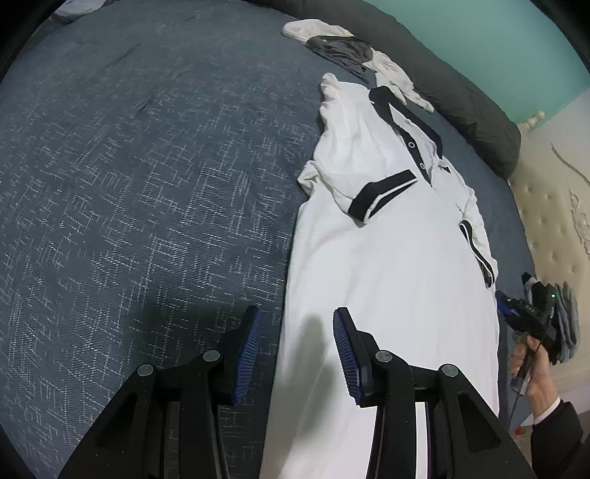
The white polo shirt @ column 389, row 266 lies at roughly 0.204 m from the camera.
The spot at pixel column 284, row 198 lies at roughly 0.182 m from the camera.
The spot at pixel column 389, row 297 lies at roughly 0.190 m from the camera.
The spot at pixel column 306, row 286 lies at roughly 0.158 m from the camera.
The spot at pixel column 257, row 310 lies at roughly 0.105 m from the camera.
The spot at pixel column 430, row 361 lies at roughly 0.186 m from the camera.
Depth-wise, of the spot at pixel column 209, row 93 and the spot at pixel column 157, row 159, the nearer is the spot at pixel column 157, row 159.
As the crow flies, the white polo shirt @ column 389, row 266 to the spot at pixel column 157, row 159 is 0.222 m.
